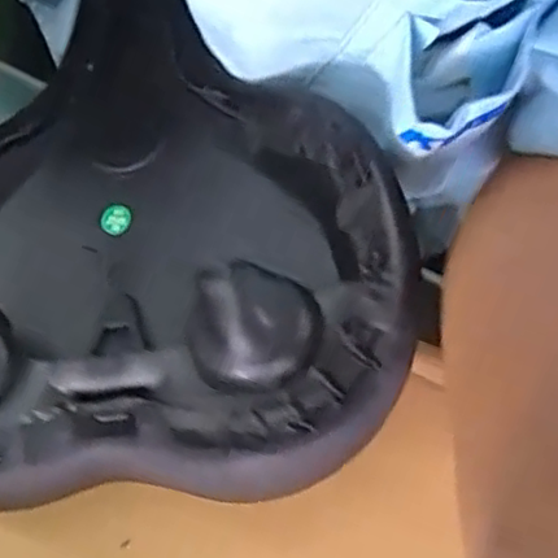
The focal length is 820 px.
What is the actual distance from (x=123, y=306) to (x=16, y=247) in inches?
1.88

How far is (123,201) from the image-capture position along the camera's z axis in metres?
0.271

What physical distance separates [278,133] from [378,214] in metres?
0.041

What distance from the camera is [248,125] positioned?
25.9 centimetres

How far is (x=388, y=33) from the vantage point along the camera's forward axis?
227 millimetres

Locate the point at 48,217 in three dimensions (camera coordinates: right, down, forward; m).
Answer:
(-0.078, -0.021, 0.272)

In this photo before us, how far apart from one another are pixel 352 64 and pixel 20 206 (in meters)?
0.118

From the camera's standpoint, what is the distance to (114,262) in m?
0.261

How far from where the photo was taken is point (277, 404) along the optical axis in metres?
0.214

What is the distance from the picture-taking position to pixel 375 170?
0.733 ft

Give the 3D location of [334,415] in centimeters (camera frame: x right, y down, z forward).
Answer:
(1.4, 3.5, 21.2)

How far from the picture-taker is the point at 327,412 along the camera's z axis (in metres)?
0.213

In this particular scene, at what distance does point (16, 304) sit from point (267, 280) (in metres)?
0.092

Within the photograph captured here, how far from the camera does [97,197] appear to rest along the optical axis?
274 millimetres

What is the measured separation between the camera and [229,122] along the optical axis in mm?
266

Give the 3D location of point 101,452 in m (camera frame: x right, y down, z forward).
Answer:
(-0.050, 0.049, 0.228)

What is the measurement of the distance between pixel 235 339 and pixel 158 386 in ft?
0.103

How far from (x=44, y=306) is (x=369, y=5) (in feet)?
0.435
